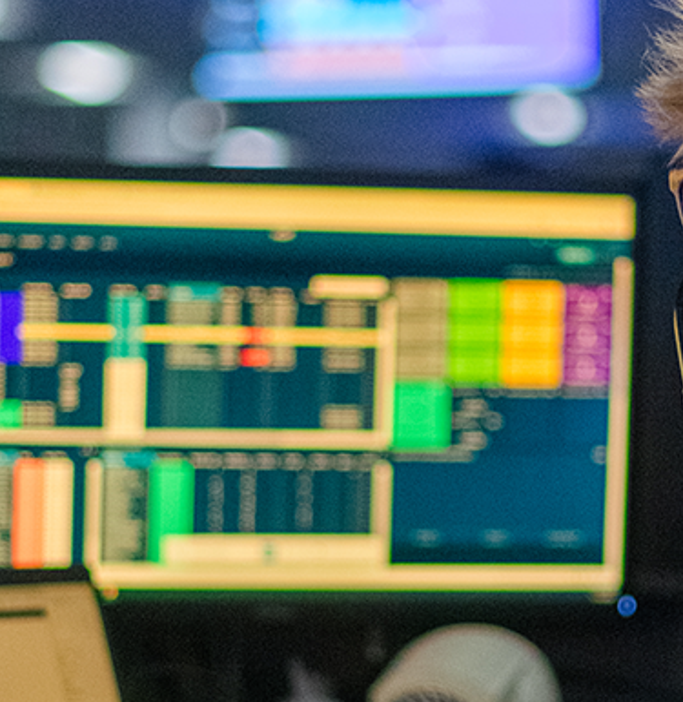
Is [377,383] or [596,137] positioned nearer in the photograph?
[377,383]

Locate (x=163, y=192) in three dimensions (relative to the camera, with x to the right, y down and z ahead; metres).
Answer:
(-0.17, -0.15, 1.69)

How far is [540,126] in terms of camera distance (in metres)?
9.77

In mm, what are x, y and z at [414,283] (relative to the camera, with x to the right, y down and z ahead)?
(74, -67, 1695)

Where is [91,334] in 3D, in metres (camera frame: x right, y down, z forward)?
(-0.25, -0.01, 1.68)

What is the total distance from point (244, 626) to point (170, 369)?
0.97 ft

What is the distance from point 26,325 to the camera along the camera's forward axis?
65.9 inches

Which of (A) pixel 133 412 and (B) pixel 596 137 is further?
(B) pixel 596 137

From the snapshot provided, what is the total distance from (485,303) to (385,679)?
1.28 feet

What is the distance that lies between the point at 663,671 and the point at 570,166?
55 cm

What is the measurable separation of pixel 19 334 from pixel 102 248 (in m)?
0.12

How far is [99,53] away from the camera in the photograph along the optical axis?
29.3ft

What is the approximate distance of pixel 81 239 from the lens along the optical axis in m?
1.68

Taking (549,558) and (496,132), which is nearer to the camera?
(549,558)

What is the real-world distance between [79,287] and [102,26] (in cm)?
682

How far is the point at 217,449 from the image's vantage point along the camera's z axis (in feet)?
5.53

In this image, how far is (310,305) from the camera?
1695 mm

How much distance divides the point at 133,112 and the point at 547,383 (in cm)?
888

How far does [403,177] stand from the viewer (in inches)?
66.4

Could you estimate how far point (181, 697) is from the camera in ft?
5.75

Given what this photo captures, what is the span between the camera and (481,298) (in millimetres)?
1695
